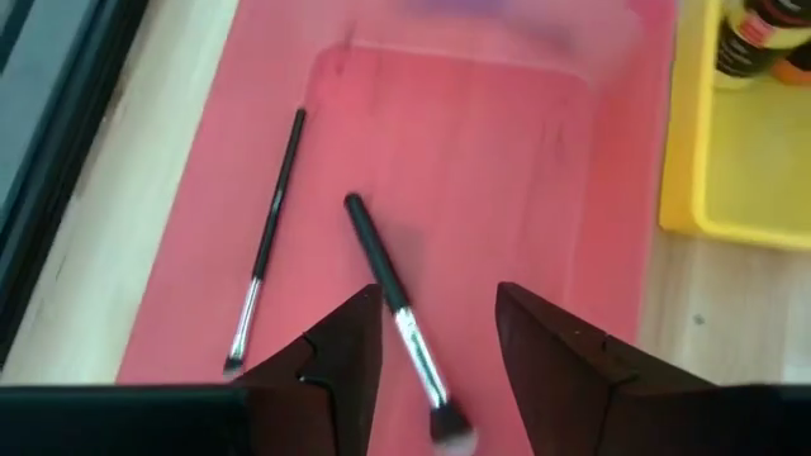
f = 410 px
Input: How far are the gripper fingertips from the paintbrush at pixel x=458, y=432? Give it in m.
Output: around 0.106 meters
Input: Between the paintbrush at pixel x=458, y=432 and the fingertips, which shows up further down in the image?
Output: the paintbrush at pixel x=458, y=432
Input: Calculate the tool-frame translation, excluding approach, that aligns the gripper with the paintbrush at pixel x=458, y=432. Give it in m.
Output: right 0.013 meters / down 0.094 meters
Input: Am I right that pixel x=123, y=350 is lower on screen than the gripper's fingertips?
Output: yes
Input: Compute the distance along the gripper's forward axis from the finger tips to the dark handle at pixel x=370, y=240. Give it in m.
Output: around 0.105 meters
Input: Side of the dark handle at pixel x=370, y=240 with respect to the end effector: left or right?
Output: left
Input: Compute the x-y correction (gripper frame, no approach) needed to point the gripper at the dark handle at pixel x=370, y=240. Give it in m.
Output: left 0.030 meters / down 0.022 meters
